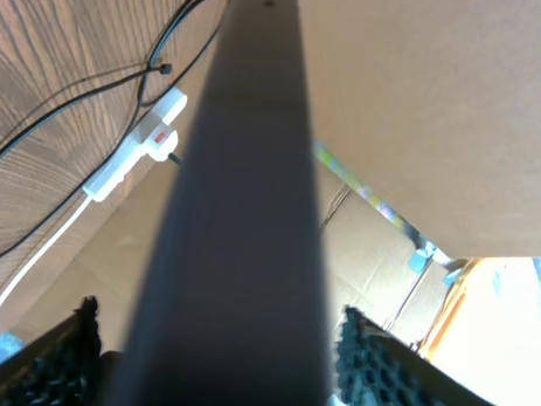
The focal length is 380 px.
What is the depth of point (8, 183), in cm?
33.5
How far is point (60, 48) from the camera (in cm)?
25.8
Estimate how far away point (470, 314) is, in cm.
108.1
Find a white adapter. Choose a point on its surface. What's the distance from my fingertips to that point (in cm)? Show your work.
Where the fingertips would meet: pixel (221, 330), depth ≈ 9.5 cm
White adapter: pixel (150, 140), depth ≈ 54.6 cm
Ahead = object depth - fingertip depth = 54.6 - 9.5 = 45.1 cm
Right of the fingertips ≈ -10.7 cm
Down from the fingertips ≈ -11.3 cm
Total distance = √(ahead² + right² + down²) = √(45.1² + (-10.7)² + (-11.3)²) = 47.7 cm
